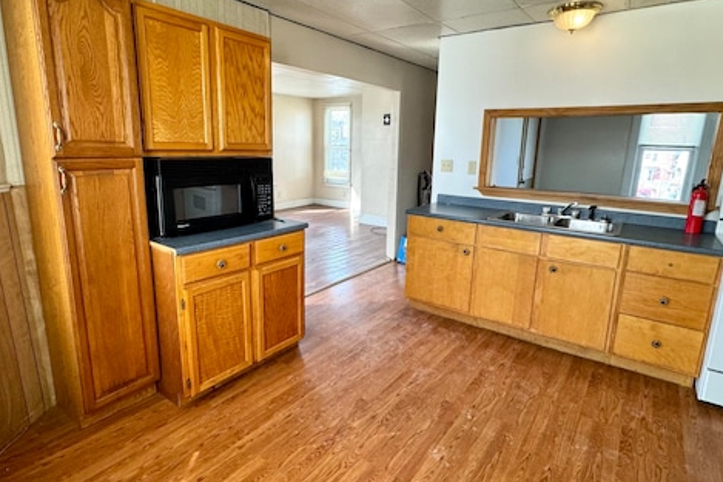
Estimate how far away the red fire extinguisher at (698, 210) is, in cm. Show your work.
Opposite edges: (703, 178), (692, 234)
Actual span ≈ 36.5 cm
Apparent span = sqrt((703 - 692)^2 + (234 - 178)^2) = 57 px
Focal length ≈ 410 px
Depth = focal length * actual span / apparent span = 410 * 36.5 / 57 = 262.5 cm
